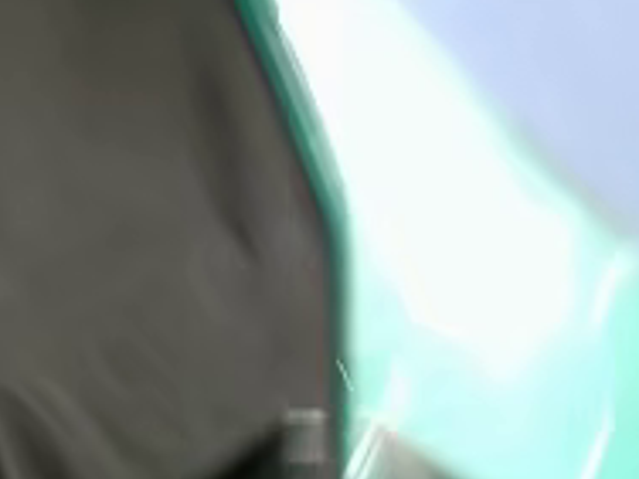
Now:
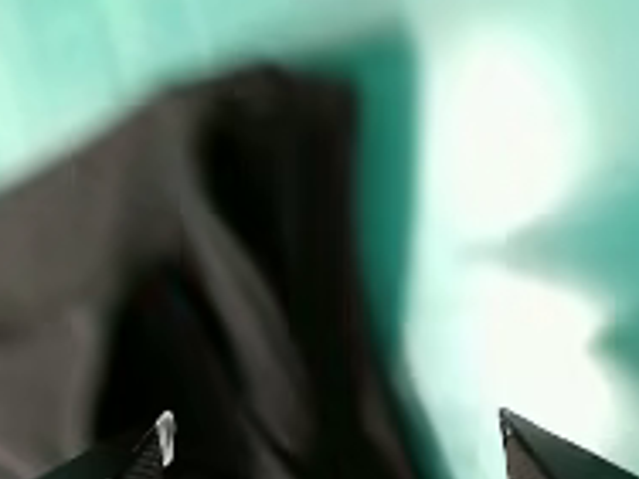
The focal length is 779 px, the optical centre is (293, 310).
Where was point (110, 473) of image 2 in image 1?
on the gripper
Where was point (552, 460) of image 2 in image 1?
on the gripper
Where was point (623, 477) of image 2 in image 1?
on the gripper
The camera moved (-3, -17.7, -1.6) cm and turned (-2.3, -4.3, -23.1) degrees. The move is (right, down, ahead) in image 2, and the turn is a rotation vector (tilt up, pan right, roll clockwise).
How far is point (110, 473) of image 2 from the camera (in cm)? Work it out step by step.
Match in image 1: it moves with the camera, so can't triangulate
Depth ≈ 13.3 cm
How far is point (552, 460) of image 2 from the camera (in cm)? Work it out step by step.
Match in image 1: it moves with the camera, so can't triangulate
Depth ≈ 13.6 cm
